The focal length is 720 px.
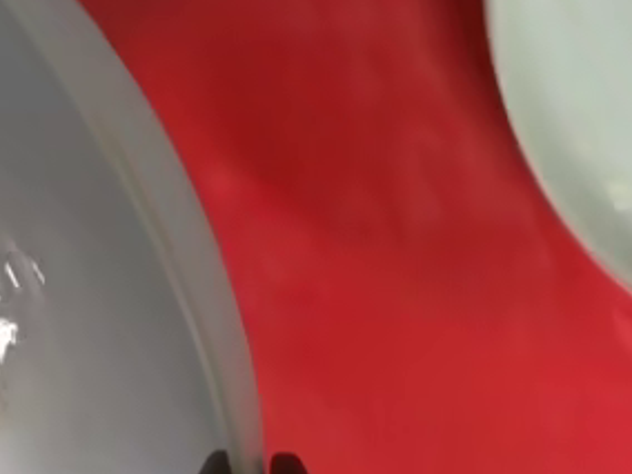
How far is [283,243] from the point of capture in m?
0.226

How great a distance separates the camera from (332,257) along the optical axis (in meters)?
0.222

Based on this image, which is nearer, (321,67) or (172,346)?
(172,346)

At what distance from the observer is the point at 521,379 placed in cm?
21.3

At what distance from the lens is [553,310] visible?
20.8 cm

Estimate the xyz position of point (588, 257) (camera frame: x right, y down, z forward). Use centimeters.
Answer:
(7.3, 0.5, 20.3)

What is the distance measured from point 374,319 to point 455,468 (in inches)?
2.00

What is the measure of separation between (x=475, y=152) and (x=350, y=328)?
2.54 inches

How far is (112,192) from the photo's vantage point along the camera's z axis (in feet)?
0.336

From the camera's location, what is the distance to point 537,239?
206 millimetres

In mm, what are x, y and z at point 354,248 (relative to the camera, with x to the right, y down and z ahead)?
(11, 3, 220)

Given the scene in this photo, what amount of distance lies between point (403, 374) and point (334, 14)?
10.9 centimetres

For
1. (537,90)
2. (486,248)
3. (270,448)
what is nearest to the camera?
(537,90)

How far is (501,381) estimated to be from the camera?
0.214 metres

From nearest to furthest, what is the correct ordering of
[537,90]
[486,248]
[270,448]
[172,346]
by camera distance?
[172,346] → [537,90] → [486,248] → [270,448]

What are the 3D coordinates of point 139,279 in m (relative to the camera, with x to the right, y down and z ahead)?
(-0.026, 0.006, 0.106)

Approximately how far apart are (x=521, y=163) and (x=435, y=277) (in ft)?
0.132

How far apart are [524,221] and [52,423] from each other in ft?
0.452

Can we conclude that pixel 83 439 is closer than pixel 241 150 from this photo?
Yes

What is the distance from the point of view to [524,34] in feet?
0.591

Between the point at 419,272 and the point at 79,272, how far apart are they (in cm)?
12.6

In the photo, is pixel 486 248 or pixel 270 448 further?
pixel 270 448

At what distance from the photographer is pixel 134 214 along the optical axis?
103 millimetres
